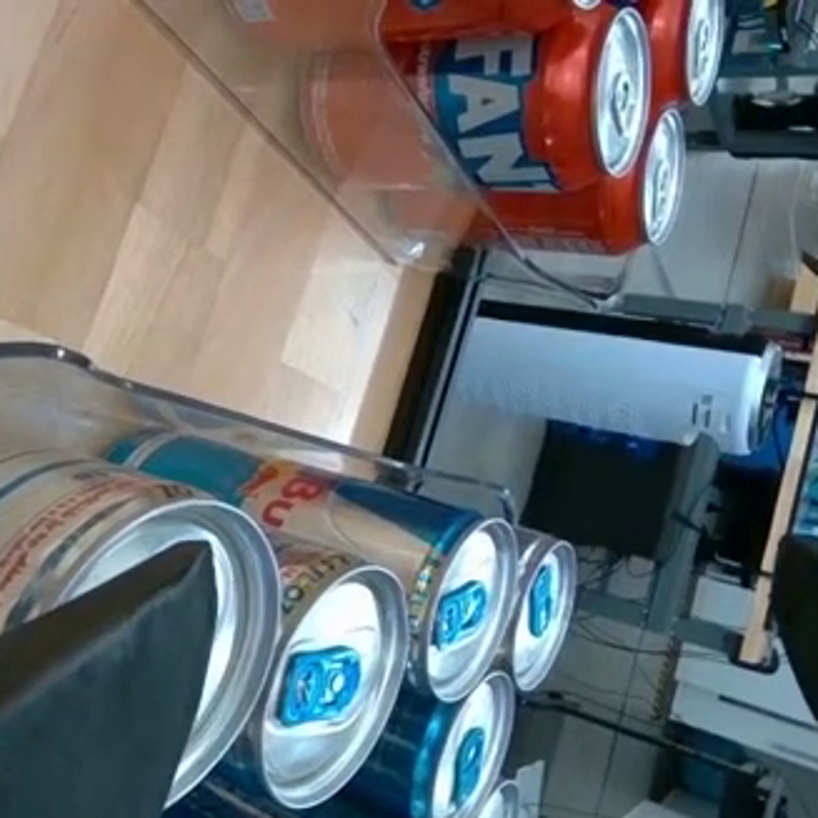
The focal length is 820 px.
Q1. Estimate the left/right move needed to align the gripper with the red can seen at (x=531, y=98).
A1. To line the gripper up with the red can seen at (x=531, y=98), it needs to move 3.0 cm right.

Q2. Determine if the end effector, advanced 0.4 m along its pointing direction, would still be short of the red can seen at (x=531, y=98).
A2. no

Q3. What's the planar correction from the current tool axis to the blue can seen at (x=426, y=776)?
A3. Aligning the claw with the blue can seen at (x=426, y=776) in the tool frame takes 0.7 cm left and 11.1 cm down.

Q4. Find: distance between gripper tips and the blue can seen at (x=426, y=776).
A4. From the end effector fingertips to the blue can seen at (x=426, y=776) it is 14.1 cm.

